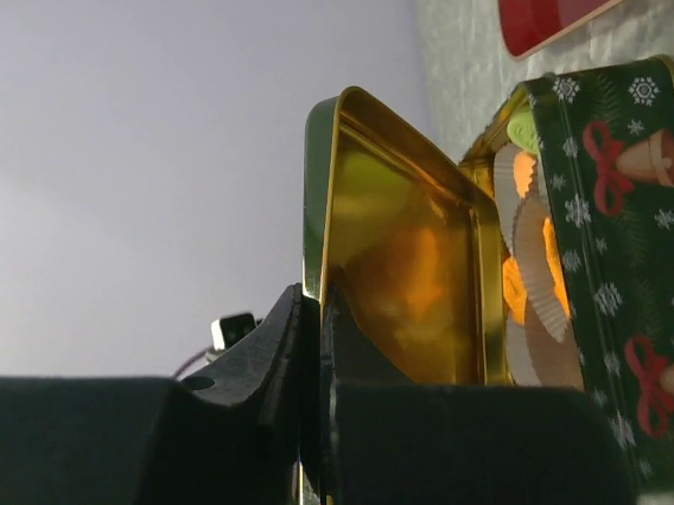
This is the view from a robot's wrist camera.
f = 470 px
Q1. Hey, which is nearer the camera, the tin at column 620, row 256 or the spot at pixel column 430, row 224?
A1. The tin at column 620, row 256

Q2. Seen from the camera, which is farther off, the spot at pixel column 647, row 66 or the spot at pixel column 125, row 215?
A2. The spot at pixel column 125, row 215

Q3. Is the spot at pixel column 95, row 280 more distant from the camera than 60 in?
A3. No

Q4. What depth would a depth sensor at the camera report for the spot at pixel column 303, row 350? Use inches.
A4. ~4.3 in

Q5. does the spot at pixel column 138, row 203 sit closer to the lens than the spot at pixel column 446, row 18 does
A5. No

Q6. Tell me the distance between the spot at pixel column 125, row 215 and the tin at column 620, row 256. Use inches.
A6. ~31.6 in

